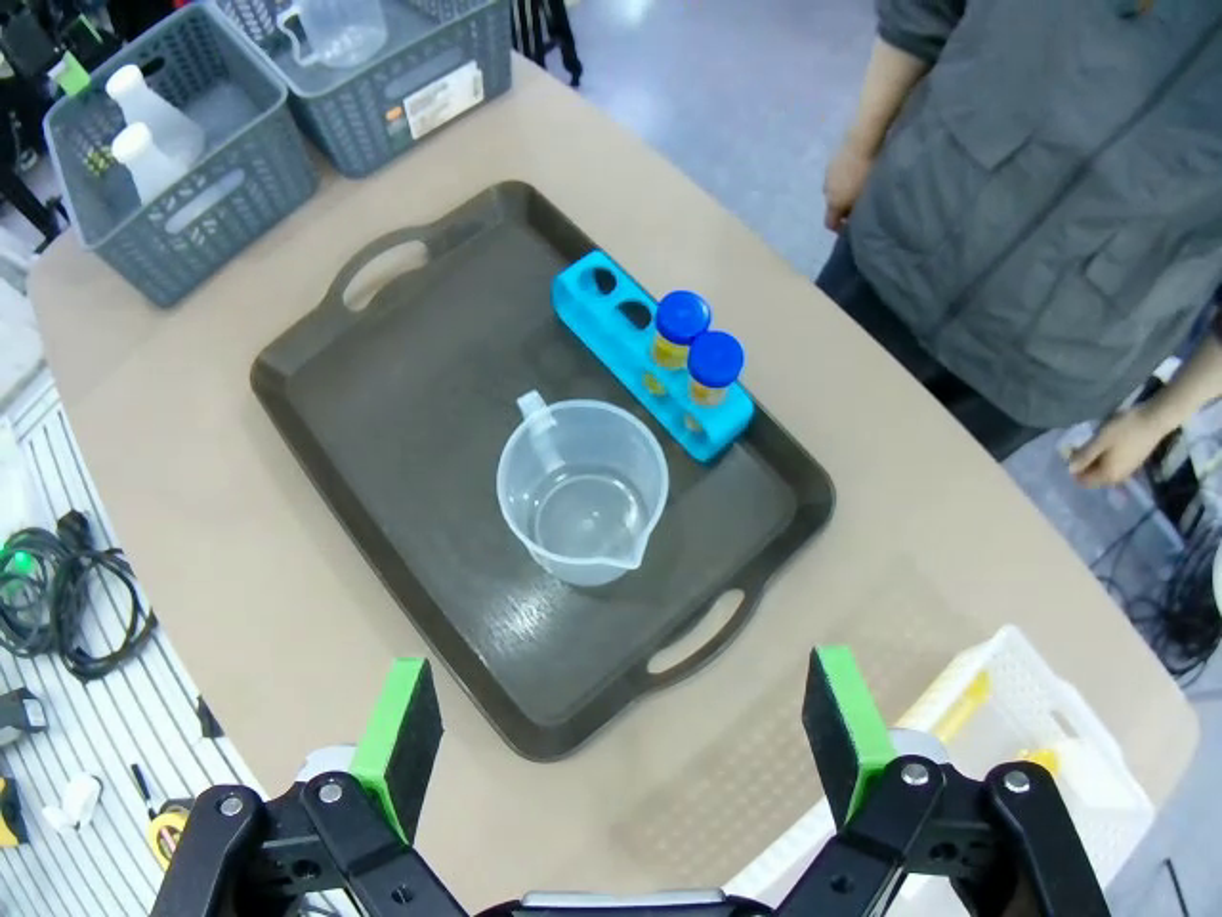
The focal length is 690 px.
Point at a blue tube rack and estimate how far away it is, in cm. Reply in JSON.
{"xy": [600, 304], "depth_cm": 48.1}
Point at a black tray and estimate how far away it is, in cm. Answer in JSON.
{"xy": [388, 396], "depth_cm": 52.2}
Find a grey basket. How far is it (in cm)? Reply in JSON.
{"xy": [256, 172], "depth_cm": 51.7}
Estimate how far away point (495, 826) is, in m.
0.429
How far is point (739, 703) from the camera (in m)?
0.455
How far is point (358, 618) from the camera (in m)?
0.475
